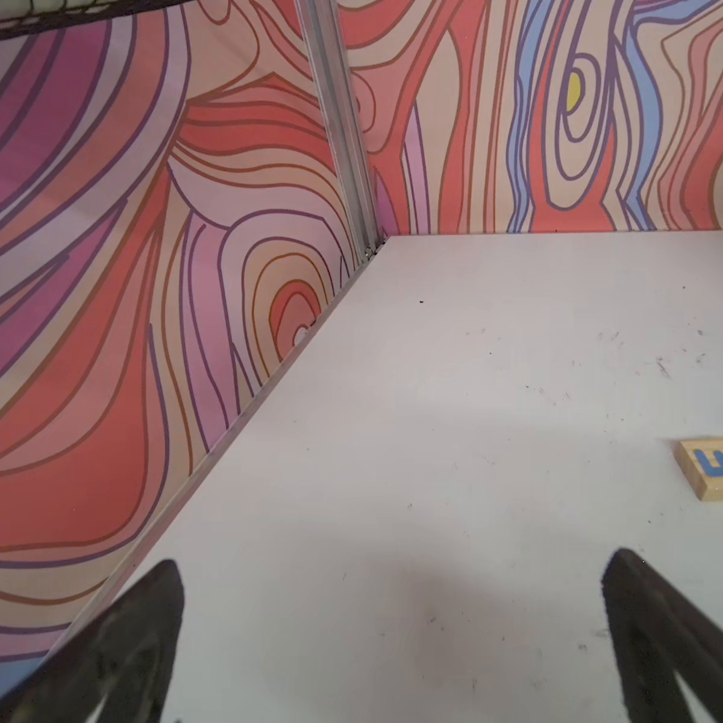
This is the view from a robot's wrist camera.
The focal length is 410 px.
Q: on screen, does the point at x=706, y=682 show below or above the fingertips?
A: below
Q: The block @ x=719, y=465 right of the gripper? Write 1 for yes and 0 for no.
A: 1
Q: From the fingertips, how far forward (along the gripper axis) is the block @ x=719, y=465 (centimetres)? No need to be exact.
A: 11
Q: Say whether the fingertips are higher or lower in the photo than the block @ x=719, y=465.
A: lower
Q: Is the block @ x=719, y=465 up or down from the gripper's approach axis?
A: down
